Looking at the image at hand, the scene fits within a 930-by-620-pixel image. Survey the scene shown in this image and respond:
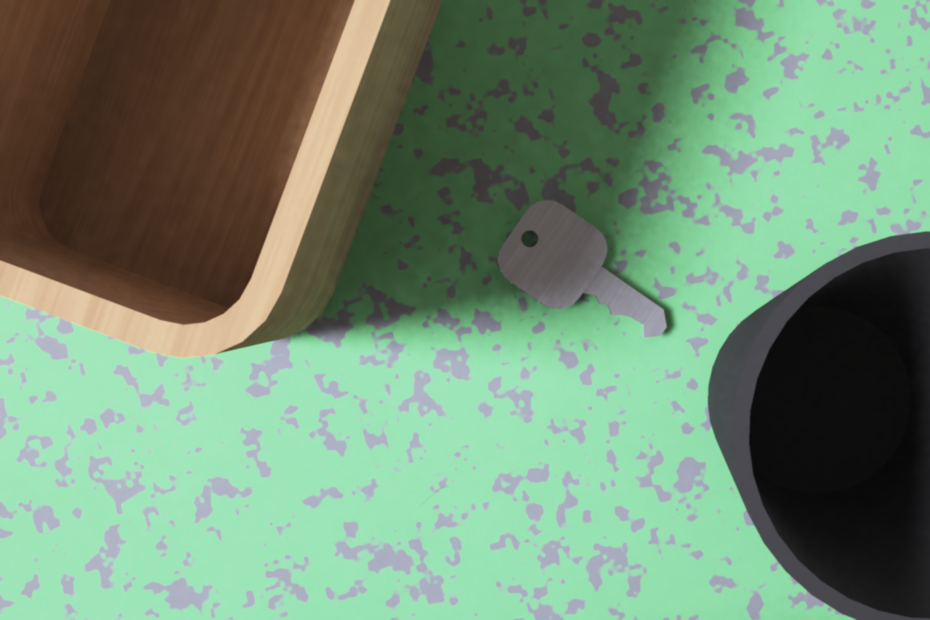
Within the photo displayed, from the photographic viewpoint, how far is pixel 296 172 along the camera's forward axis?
21.7 cm

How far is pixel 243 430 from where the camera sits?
302 mm

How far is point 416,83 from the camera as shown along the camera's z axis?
301 mm

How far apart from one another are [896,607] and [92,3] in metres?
0.213

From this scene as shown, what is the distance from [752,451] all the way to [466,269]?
0.080 metres

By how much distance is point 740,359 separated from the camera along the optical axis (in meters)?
0.237

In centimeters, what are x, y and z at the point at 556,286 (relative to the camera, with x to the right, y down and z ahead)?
(2.2, -0.6, 29.8)

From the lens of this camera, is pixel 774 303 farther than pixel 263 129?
No

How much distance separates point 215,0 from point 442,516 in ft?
0.439

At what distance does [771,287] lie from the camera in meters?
0.302

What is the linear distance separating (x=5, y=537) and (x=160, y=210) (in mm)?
87

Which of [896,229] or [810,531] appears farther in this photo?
[896,229]

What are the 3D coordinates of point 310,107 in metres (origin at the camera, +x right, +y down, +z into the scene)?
(-0.036, -0.048, 0.298)

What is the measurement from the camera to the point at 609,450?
0.992 ft

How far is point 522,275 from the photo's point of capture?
0.979ft

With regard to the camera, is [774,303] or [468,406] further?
[468,406]

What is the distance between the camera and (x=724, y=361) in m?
0.272
